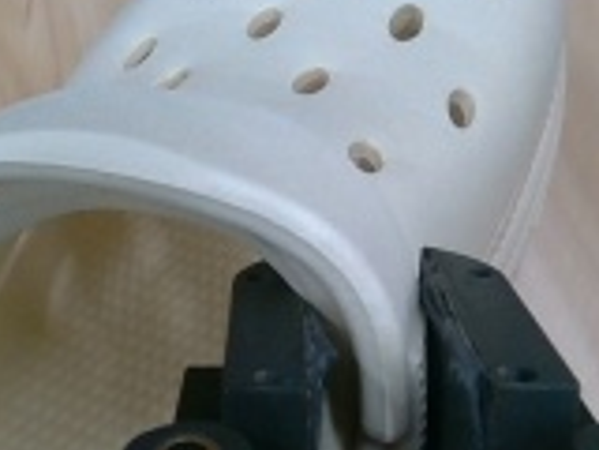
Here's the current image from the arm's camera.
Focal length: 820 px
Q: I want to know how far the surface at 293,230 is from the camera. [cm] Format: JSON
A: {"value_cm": 7.9}
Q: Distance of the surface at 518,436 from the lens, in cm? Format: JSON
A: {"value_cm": 7.2}
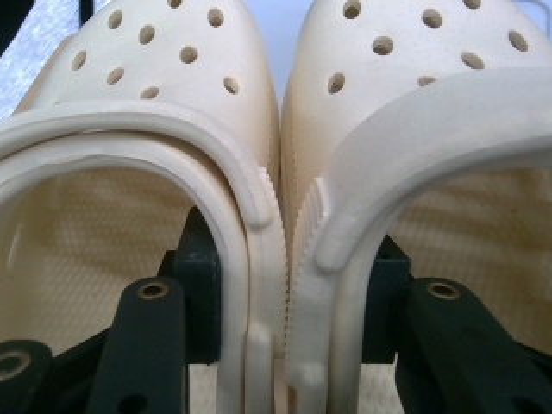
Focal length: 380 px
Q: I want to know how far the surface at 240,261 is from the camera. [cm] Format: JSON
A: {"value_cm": 7.6}
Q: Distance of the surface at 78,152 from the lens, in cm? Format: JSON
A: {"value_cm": 7.2}
